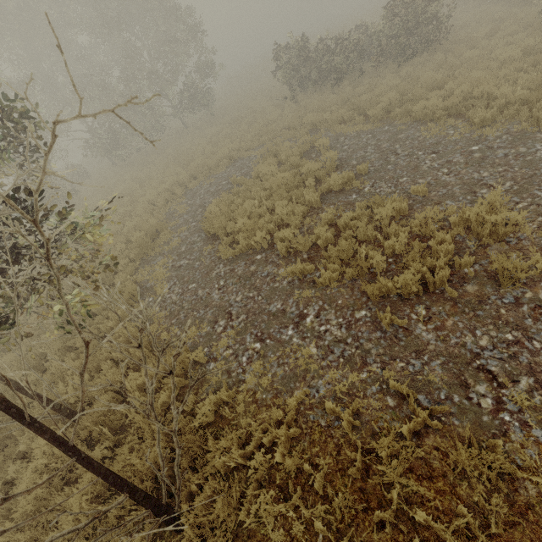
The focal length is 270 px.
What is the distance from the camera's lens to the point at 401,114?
11.3 meters

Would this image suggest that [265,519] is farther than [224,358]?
No

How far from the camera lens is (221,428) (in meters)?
4.73

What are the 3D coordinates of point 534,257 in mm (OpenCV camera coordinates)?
(4597, -244, 4723)

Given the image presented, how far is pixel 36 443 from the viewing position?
17.8 feet

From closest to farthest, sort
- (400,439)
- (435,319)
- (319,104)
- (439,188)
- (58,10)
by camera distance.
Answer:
(400,439)
(435,319)
(439,188)
(319,104)
(58,10)

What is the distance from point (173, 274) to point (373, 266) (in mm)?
6251

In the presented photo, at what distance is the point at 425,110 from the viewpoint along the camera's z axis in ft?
33.7

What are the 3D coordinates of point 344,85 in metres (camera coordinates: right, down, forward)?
(4.54, -11.53, 16.81)

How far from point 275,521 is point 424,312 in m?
3.95

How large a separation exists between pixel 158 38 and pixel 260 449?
2795cm

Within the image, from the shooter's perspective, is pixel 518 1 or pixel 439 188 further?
pixel 518 1

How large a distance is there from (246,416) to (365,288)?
10.5ft

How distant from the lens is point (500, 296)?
15.1 ft

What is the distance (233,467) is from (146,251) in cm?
849

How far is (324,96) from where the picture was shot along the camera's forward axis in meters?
16.6

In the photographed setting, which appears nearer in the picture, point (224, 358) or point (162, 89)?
point (224, 358)

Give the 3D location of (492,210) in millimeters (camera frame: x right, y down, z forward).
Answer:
(4635, -1267, 5672)

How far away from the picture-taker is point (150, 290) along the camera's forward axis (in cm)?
882

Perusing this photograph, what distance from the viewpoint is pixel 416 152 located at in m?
8.91

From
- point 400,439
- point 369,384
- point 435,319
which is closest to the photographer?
point 400,439

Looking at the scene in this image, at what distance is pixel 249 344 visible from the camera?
5.82m

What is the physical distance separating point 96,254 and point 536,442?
8.64 metres
